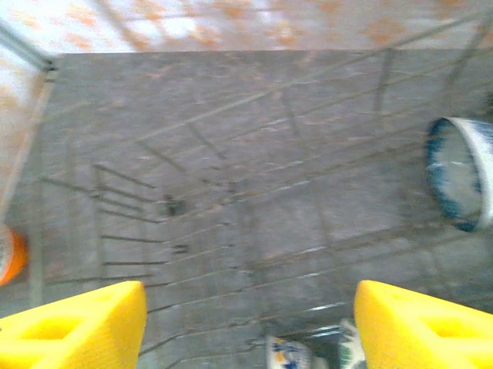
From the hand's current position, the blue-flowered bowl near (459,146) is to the right.
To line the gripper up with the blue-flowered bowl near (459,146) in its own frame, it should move 232 mm to the right and 37 mm down.
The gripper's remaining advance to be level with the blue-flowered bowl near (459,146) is 246 mm.
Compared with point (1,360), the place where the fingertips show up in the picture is higher.
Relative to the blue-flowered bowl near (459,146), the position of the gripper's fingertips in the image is lower.
